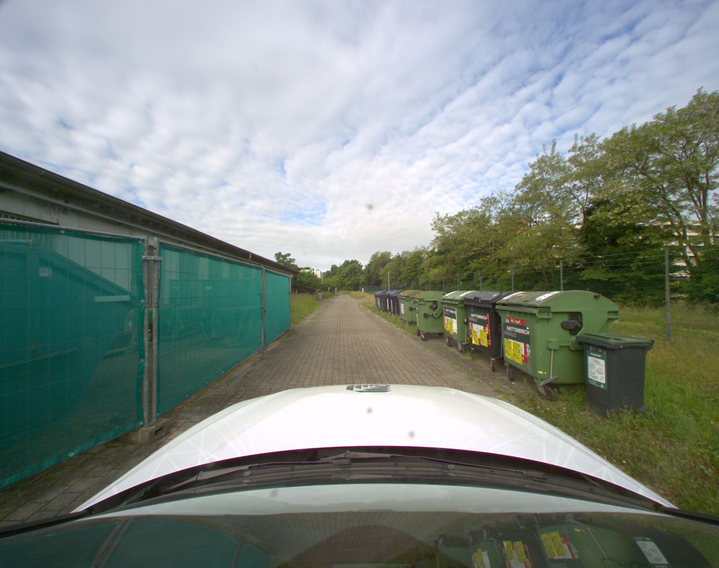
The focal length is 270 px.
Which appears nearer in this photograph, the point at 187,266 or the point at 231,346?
the point at 187,266

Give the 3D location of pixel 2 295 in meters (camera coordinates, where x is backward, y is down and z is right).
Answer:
(-1.85, 0.09, -2.50)

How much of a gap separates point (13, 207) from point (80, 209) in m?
1.30

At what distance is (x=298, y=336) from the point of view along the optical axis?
28.4 ft

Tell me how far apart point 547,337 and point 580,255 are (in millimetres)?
22704

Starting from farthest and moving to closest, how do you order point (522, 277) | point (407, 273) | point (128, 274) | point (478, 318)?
point (407, 273)
point (522, 277)
point (478, 318)
point (128, 274)

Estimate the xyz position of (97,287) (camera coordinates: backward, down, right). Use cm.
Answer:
(-233, 5, -232)

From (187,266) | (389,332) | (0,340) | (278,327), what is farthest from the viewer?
(389,332)

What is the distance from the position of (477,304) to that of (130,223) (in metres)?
10.3

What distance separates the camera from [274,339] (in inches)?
283

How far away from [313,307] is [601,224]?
933 inches

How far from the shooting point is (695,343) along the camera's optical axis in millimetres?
6219

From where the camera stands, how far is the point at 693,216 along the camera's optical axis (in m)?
15.1

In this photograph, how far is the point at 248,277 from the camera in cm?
526

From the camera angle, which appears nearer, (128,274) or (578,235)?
(128,274)

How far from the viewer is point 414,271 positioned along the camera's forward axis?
67776 millimetres

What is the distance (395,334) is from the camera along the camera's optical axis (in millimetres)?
9062

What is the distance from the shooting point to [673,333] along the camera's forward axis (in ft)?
24.8

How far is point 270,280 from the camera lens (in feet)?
22.3

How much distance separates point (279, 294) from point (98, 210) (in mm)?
5392

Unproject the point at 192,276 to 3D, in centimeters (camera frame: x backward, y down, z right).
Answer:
(-343, -8, -219)

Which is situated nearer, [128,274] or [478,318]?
[128,274]

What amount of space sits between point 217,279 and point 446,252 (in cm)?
4544
